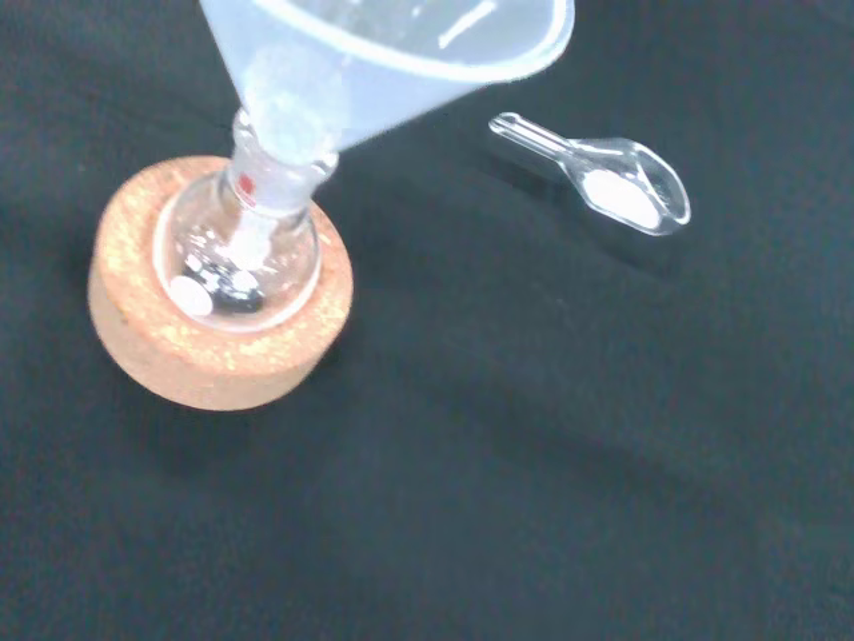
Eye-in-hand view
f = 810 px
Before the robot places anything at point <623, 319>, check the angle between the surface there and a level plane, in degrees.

0°

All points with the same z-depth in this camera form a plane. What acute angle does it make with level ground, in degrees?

38°

